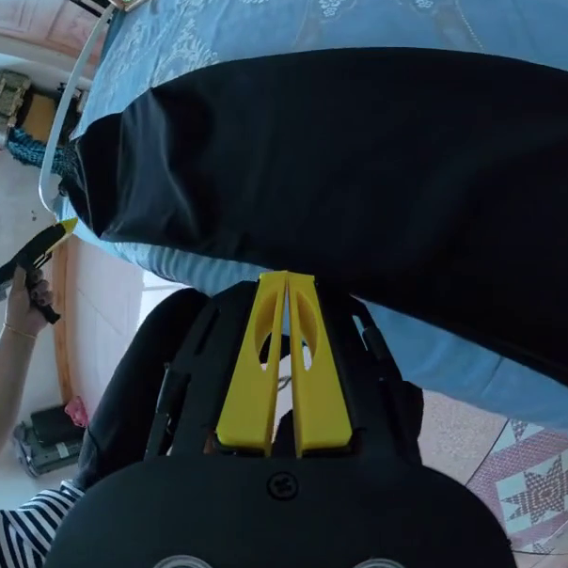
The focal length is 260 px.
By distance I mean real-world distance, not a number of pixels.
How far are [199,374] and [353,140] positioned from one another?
0.679 feet

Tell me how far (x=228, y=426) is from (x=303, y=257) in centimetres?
17.3

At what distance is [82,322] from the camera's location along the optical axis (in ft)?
7.13

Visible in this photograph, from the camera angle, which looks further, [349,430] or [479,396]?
[479,396]

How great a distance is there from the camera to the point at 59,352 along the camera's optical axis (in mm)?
2564

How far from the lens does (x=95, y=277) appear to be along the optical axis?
1.91m

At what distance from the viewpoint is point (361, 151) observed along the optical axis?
0.19 metres

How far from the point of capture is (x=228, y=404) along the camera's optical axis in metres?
0.07

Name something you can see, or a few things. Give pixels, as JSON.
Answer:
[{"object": "pants", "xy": [413, 200]}]

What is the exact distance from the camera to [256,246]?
246 mm

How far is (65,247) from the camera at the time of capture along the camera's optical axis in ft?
7.80

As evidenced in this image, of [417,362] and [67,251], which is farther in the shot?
[67,251]

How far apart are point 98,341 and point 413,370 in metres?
2.46

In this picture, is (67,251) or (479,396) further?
(67,251)

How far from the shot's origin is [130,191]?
39.3cm

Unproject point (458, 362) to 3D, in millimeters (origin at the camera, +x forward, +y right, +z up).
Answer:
(174, 136, -61)

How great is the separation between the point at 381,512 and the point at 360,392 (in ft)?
0.11

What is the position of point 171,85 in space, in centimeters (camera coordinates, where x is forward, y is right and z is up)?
(29.8, -16.2, 28.5)
